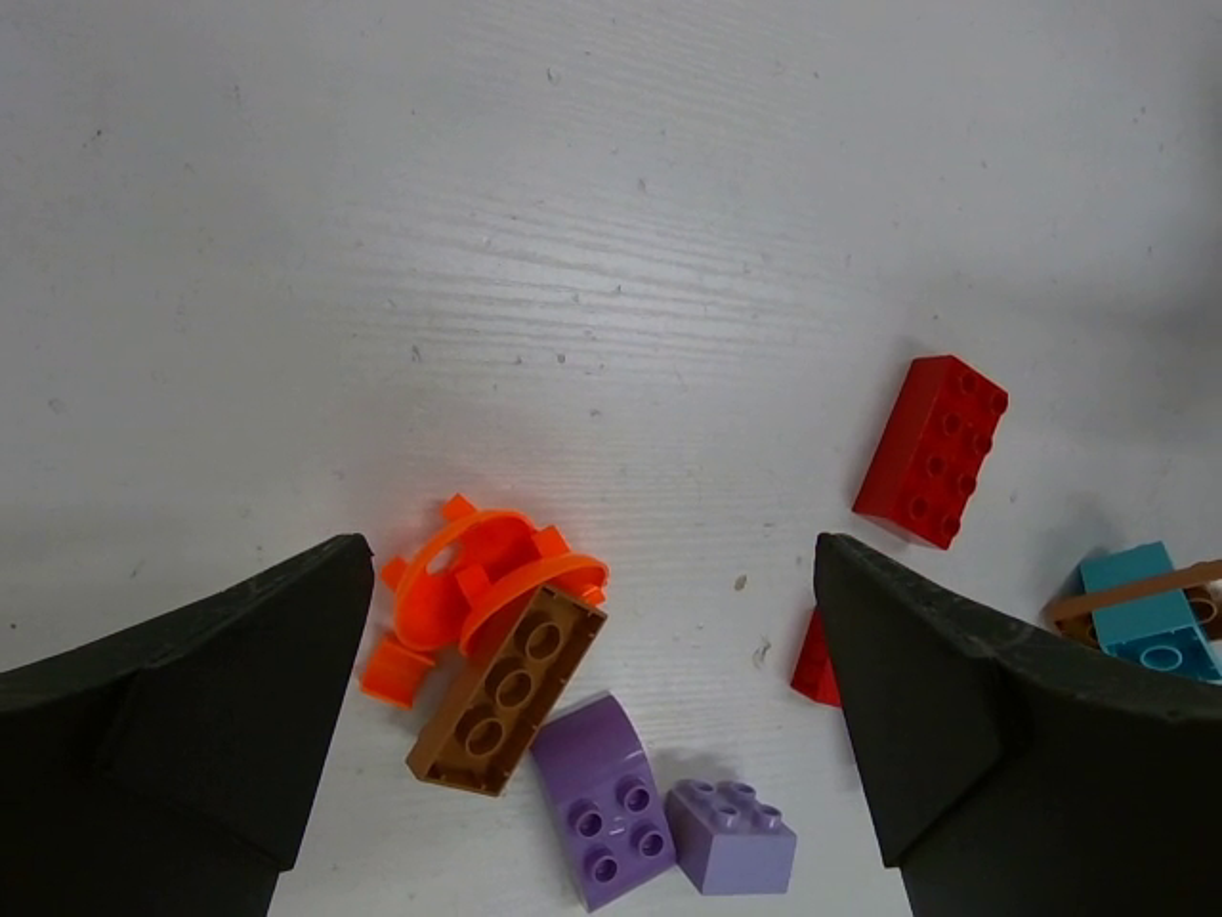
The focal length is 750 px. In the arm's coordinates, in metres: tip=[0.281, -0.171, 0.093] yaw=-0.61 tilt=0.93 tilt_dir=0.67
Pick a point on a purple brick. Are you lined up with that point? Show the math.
Purple brick: pixel (600, 788)
Spot straight below the gripper: (514, 524)
Gap right in the picture ≈ 0.025 m
Gap up in the picture ≈ -0.080 m
Picture right, in the arm's axes = (cos(yaw), sin(yaw)) = (cos(-0.61), sin(-0.61)) = (0.820, -0.573)
Picture up, in the arm's axes = (-sin(yaw), cos(yaw)) = (0.573, 0.820)
Move = gap right × picture right + gap up × picture up = 0.025 × (0.820, -0.573) + (-0.080) × (0.573, 0.820) = (-0.025, -0.080) m
New position = tip + move = (0.281, -0.171) + (-0.025, -0.080) = (0.256, -0.251) m
Length of the move = √((-0.025)² + (-0.080)²) = 0.084 m
Lined up (within 0.02 m)? 0.084 ≥ 0.02, so no
